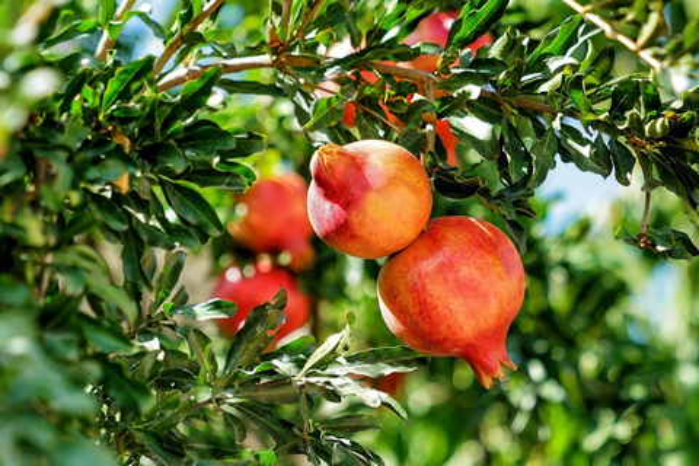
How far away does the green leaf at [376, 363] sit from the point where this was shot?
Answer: approx. 70.0 cm
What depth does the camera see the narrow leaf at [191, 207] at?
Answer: approx. 66.7 cm
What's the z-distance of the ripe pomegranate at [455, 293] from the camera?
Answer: approx. 69.2 cm
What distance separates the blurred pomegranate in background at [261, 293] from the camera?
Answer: approx. 108.9 cm
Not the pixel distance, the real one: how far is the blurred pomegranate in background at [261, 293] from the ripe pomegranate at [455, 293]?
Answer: approx. 41.8 cm
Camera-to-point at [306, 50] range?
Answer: approx. 77.2 cm
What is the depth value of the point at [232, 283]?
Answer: approx. 111.2 cm
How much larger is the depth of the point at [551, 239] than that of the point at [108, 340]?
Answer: approx. 70.3 cm
